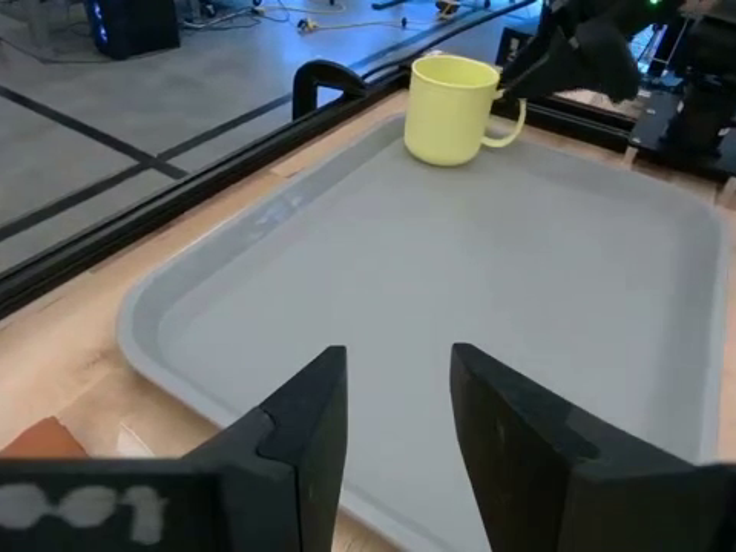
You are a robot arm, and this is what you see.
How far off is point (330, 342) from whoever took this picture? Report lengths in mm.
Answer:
~336 millimetres.
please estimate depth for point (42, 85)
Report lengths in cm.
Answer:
~267.6 centimetres.
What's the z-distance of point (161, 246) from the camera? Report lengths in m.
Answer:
~0.396 metres.
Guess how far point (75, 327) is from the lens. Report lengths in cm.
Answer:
~32.3 centimetres.
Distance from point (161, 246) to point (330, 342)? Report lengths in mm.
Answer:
~168 millimetres.
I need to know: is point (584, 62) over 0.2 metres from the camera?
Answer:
Yes.
